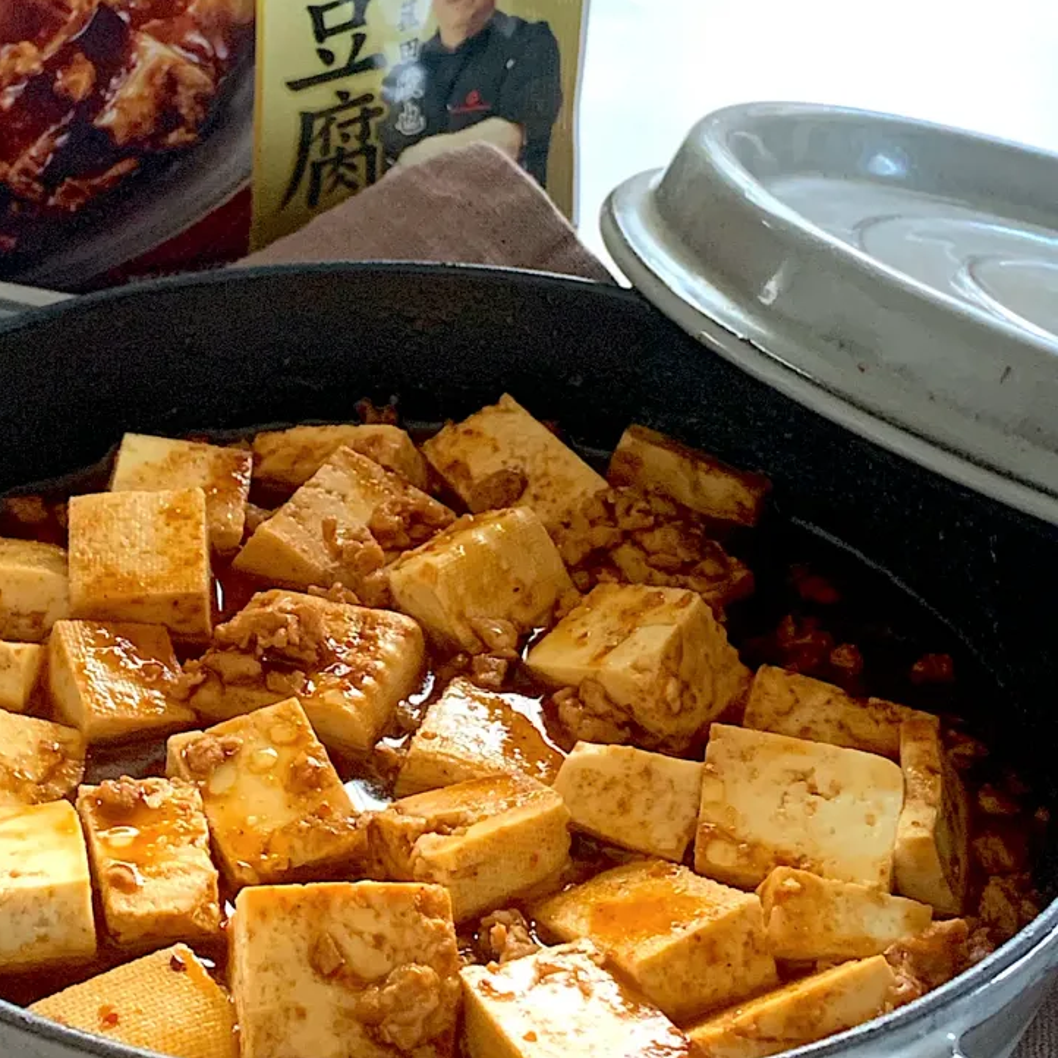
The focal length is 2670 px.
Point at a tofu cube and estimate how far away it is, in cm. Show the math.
Position in the image: (564, 1026)
Edges: (465, 1008), (699, 1055)
Apparent size = sqrt((699 - 465)^2 + (1055 - 1008)^2) = 239 px
Real size ≈ 3.6 cm
Depth = focal length * real size / apparent size = 2670 * 3.6 / 239 = 40.2 cm
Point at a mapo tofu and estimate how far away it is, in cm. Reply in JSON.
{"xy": [402, 752], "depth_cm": 47.1}
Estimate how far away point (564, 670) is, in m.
0.481
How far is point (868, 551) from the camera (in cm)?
54.2
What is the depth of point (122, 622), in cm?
48.8
